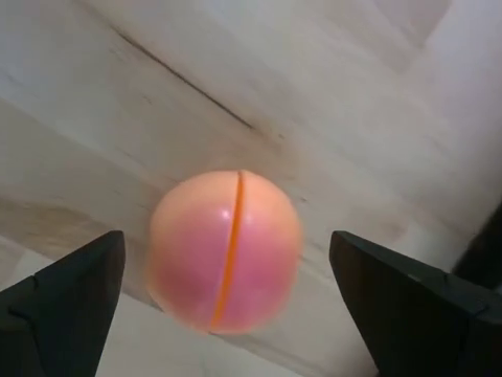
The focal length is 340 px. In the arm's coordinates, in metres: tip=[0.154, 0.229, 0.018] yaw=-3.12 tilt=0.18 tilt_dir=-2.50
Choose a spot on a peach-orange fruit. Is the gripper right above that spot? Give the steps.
Peach-orange fruit: pixel (225, 251)
Spot straight below the gripper: (238, 244)
Gap right in the image ≈ -0.005 m
Gap up in the image ≈ 0.001 m
Image right, in the arm's axes = (cos(yaw), sin(yaw)) = (cos(-3.12), sin(-3.12)) = (-1.000, -0.022)
Image up, in the arm's axes = (-sin(yaw), cos(yaw)) = (0.022, -1.000)
Move = gap right × image right + gap up × image up = -0.005 × (-1.000, -0.022) + 0.001 × (0.022, -1.000) = (0.005, -0.001) m
New position = tip + move = (0.154, 0.229) + (0.005, -0.001) = (0.159, 0.228) m
Length of the move = √(0.005² + (-0.001)²) = 0.005 m
Lined up (within 0.02 m)? 0.005 < 0.02, so yes
